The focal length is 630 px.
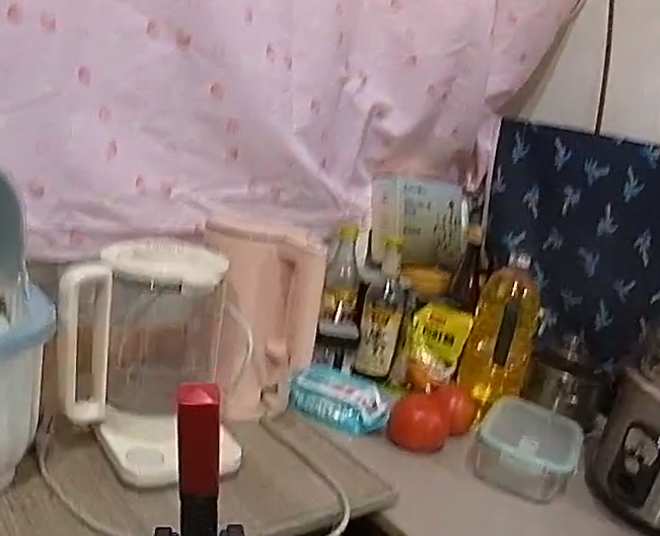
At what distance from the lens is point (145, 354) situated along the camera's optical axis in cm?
62.6

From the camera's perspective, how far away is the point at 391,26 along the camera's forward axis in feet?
3.375

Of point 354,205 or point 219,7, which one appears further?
point 354,205

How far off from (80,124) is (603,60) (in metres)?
1.014

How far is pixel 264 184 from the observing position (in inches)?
36.98

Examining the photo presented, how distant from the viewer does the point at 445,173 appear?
1249 mm

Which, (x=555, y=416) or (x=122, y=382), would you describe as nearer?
(x=122, y=382)

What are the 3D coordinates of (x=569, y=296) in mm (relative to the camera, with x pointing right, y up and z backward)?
(475, -39, -1174)

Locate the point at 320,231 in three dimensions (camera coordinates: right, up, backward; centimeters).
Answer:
(-1.4, 6.2, -106.4)

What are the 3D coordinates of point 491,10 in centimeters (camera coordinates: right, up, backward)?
(31.0, 47.5, -105.6)

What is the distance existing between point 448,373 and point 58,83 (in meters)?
0.710

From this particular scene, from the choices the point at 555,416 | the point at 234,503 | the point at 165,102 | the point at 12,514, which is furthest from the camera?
the point at 555,416

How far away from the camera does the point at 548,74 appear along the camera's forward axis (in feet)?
4.120

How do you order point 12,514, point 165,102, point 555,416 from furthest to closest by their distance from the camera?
point 555,416
point 165,102
point 12,514

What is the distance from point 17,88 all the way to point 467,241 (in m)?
0.809

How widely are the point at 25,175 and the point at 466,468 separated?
691 millimetres

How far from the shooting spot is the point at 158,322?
24.27 inches

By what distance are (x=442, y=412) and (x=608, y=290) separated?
0.474m

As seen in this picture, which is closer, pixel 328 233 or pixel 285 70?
pixel 285 70

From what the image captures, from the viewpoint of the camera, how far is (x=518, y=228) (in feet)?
4.102

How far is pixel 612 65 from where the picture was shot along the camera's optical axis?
1.148 metres

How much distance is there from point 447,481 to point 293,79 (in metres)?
0.608

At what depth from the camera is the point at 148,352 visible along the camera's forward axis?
62.5 cm
